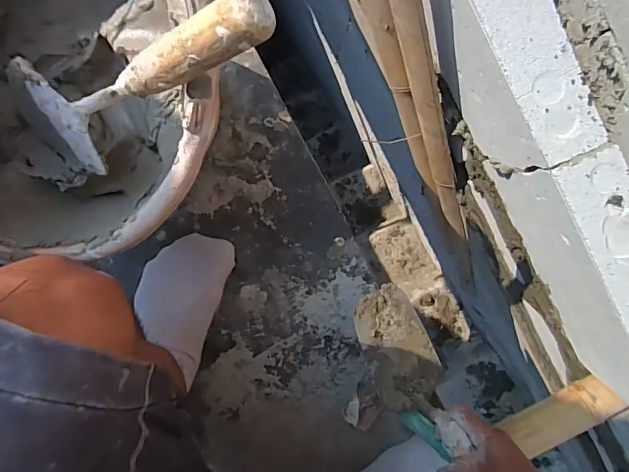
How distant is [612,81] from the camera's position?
1.470 feet

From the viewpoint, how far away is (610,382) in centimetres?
58.4

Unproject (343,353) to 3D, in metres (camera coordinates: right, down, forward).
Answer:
(0.042, 0.151, 0.575)

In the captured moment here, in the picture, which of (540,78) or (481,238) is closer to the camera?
(540,78)

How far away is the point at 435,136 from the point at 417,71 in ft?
0.423

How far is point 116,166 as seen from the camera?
42.0 centimetres

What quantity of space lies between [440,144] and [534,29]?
0.262 metres

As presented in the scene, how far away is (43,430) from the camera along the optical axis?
17.2 centimetres

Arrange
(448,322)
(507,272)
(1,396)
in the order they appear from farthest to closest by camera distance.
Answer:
(448,322) > (507,272) > (1,396)

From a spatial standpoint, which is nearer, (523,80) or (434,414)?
(523,80)

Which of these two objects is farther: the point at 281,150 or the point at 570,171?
the point at 281,150

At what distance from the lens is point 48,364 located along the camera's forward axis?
0.177m

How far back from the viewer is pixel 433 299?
1603 mm

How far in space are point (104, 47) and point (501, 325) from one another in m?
1.150

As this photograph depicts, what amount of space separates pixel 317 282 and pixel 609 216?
0.342 meters

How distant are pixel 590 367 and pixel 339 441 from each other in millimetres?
391

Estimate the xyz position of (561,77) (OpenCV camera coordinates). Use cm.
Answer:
(25.6, -16.4, 41.3)

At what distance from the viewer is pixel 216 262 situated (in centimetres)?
53.8

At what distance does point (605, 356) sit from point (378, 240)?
4.040 feet

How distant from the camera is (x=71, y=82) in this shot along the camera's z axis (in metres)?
0.408

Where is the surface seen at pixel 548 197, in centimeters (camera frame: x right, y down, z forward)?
(26.6, -4.3, 46.2)

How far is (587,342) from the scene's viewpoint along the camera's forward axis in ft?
1.952

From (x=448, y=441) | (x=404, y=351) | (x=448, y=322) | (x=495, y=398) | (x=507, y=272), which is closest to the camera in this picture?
(x=448, y=441)
